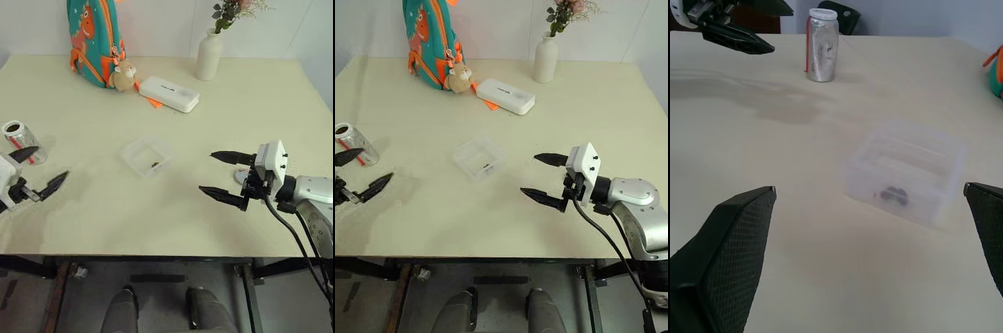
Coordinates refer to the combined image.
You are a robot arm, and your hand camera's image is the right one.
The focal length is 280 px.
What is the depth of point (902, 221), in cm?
26.2
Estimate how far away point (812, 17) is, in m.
0.430
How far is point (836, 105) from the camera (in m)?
0.427
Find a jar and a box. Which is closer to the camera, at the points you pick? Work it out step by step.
Jar: pixel (820, 45), depth ≈ 44.7 cm
Box: pixel (905, 168), depth ≈ 32.3 cm
Compare the depths: 32.3 < 44.7
Closer: box
